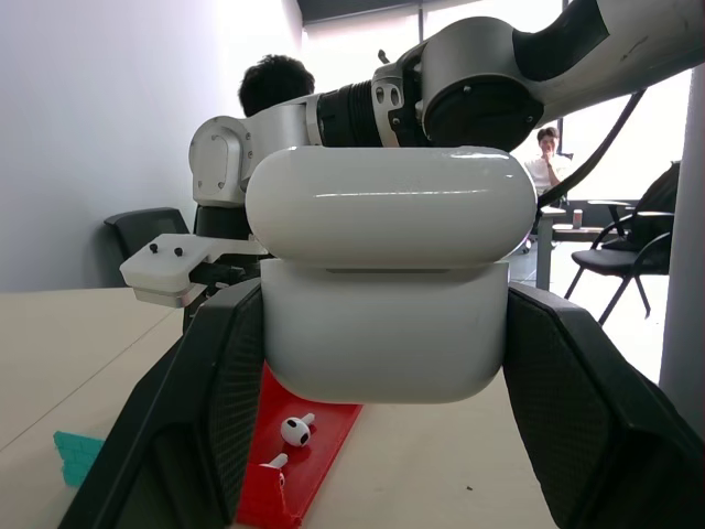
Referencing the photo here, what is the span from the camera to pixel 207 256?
10.74 inches

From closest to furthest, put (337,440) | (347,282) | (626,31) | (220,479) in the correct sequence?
1. (220,479)
2. (347,282)
3. (626,31)
4. (337,440)

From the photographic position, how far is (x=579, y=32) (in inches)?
9.04

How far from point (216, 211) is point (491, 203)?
248 millimetres

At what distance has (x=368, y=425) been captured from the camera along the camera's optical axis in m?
0.336

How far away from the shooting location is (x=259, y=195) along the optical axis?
8.2 cm

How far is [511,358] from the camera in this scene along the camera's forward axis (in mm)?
91

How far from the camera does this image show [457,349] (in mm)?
85

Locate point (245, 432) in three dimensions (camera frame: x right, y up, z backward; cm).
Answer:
(-1.9, -2.9, -7.6)

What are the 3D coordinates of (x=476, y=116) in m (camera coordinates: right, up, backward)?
(0.074, 0.090, -0.259)

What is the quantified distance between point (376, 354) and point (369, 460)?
0.795 feet

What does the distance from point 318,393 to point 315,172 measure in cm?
4.5

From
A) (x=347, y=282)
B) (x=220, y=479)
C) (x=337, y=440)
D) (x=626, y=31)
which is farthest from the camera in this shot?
(x=337, y=440)

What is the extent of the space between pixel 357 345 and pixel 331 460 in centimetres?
22.7

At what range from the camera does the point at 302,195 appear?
7.9cm

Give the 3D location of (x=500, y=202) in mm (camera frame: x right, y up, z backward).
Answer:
(27, 11, -78)

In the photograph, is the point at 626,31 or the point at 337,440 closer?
the point at 626,31

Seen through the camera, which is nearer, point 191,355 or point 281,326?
point 191,355

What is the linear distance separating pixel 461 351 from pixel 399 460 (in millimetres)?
245

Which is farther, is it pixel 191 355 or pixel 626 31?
pixel 626 31

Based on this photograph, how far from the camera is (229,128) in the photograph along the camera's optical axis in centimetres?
29.4

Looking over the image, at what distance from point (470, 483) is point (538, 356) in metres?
0.234

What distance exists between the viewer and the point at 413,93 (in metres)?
0.277
